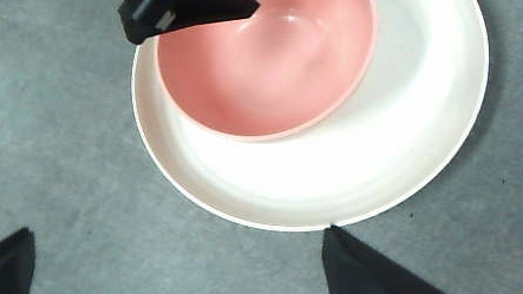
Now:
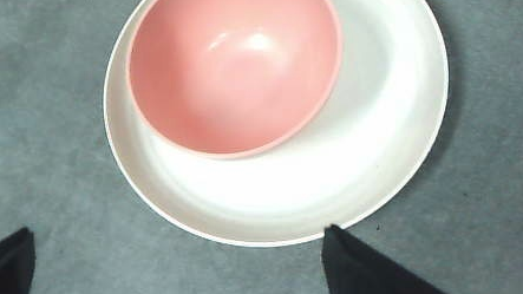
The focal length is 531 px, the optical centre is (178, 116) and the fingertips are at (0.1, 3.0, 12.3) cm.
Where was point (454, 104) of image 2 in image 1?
[493, 87]
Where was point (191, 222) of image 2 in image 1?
[219, 205]
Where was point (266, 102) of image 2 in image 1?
[296, 84]
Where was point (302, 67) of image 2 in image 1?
[336, 50]
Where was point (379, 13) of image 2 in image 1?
out of view
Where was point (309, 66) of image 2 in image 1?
[343, 49]
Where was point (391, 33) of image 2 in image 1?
[429, 14]
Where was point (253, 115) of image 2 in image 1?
[282, 97]
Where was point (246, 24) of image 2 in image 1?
[278, 4]
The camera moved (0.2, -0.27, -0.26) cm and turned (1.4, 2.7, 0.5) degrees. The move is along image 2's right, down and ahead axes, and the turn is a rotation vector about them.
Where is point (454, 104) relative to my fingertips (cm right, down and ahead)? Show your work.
Match in image 1: (493, 87)
Lens distortion: small
Without the rotation = (493, 87) rotated by (-1.4, -2.7, -0.5) degrees = (460, 98)
Shift in x = 460 − 454 = 6 px, too small to triangulate
Depth by eye ≈ 30.3 cm
Right of the camera = (x − centre x) × depth ÷ focal length = (454 − 178) × 30.3 ÷ 531 = 15.7 cm
Down from the camera = (y − centre y) × depth ÷ focal length = (104 − 116) × 30.3 ÷ 531 = -0.7 cm
Offset = (right, down, depth) − fingertips = (15.7, -0.7, 30.3) − (0.1, 3.0, 12.3) = (15.6, -3.7, 18.0) cm
Between the fingers? no
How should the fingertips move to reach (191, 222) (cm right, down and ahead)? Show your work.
Match in image 1: (219, 205)
Lens distortion: small
Without the rotation = (219, 205) rotated by (-1.4, -2.7, -0.5) degrees = (195, 218)
Shift in x = 195 − 191 = 4 px, too small to triangulate
Depth by eye ≈ 30.6 cm
Right of the camera = (x − centre x) × depth ÷ focal length = (191 − 178) × 30.6 ÷ 531 = 0.7 cm
Down from the camera = (y − centre y) × depth ÷ focal length = (222 − 116) × 30.6 ÷ 531 = 6.1 cm
Offset = (right, down, depth) − fingertips = (0.7, 6.1, 30.6) − (0.1, 3.0, 12.3) = (0.6, 3.1, 18.3) cm
Between the fingers? no
